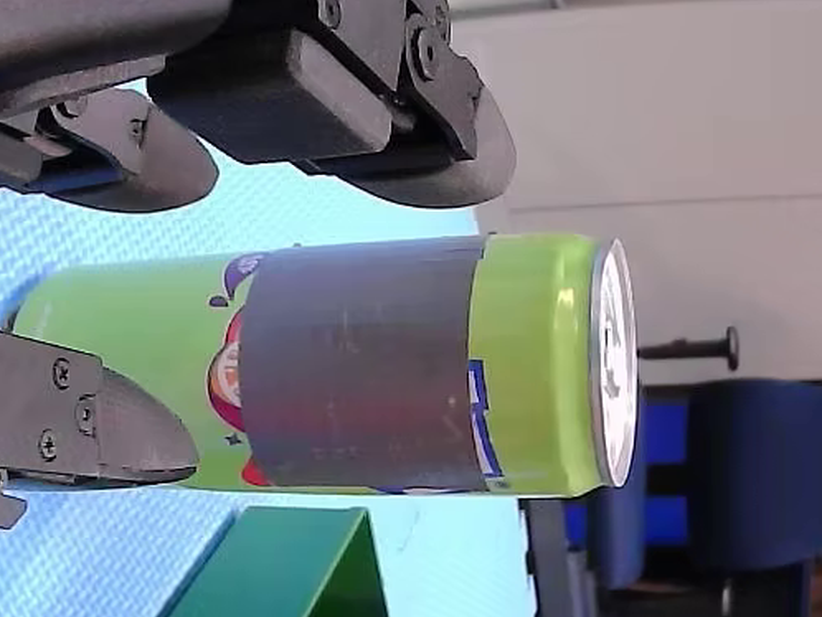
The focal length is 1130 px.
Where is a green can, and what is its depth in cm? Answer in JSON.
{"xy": [466, 365], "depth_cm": 21.5}
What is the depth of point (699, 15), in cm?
218.4
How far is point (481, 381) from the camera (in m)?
0.21
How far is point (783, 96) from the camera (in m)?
2.18
